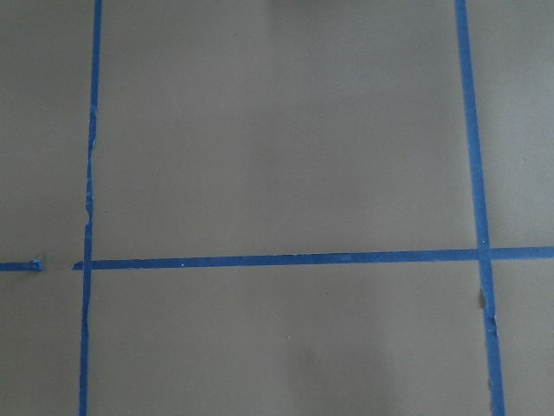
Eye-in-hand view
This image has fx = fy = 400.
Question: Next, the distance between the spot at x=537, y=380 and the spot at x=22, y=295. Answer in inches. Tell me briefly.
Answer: Around 20.5 inches, point to point.

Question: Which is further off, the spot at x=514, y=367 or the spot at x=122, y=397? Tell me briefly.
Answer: It would be the spot at x=122, y=397.

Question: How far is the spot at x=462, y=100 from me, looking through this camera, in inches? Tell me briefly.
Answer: The depth is 14.6 inches.

